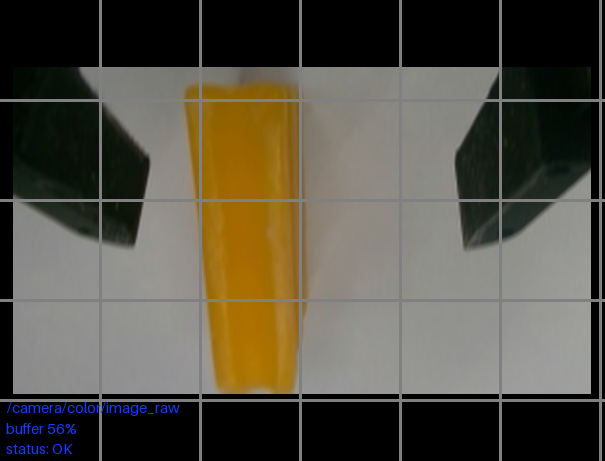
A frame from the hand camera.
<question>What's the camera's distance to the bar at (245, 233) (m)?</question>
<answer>0.141 m</answer>
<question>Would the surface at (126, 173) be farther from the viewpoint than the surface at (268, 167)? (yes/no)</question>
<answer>no</answer>
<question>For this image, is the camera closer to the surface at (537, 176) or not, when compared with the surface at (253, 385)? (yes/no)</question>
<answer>yes</answer>
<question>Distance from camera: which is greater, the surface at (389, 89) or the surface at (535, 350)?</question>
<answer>the surface at (535, 350)</answer>
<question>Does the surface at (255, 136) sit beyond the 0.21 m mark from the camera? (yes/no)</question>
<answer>no</answer>
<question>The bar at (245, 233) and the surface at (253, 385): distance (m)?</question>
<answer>0.062 m</answer>
